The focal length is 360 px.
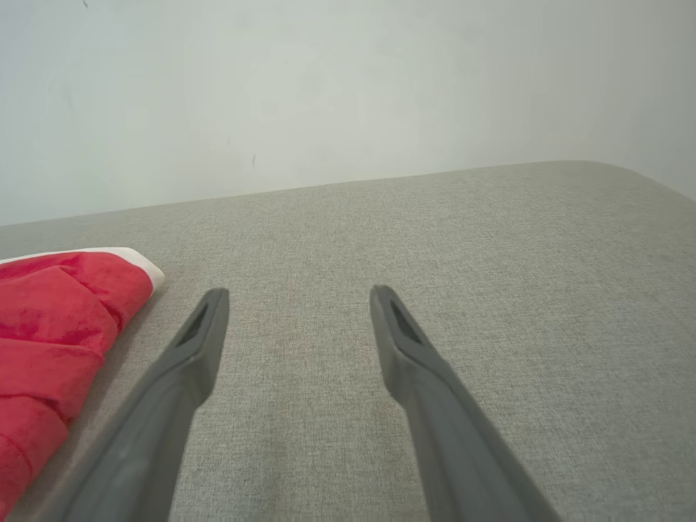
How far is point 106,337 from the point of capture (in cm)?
18.9

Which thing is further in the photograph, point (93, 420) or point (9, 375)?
point (93, 420)

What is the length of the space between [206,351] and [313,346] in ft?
0.41

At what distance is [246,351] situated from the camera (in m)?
0.20

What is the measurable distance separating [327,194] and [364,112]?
0.721ft

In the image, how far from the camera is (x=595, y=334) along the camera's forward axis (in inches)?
8.11

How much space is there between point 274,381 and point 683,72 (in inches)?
28.52

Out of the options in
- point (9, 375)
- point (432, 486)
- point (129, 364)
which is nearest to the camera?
point (432, 486)

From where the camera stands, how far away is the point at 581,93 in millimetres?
563

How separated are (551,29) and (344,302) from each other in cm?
52.4

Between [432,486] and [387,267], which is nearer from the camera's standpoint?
[432,486]

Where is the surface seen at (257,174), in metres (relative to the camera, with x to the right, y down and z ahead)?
(-0.152, -0.147, 0.598)

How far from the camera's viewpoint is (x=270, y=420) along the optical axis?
16.9 centimetres

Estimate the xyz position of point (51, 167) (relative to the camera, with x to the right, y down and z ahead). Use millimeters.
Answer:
(-512, -164, 566)

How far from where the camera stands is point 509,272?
0.26 meters

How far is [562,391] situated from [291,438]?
0.14m

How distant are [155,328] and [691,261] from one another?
37.3 centimetres

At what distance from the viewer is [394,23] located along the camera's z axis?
507 mm

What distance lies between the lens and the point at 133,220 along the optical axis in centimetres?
38.6

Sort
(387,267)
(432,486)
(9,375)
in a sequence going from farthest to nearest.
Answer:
(387,267)
(9,375)
(432,486)

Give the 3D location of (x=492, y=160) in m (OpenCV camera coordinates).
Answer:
(0.232, -0.161, 0.607)

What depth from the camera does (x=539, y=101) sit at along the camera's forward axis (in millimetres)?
565

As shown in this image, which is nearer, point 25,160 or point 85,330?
point 85,330
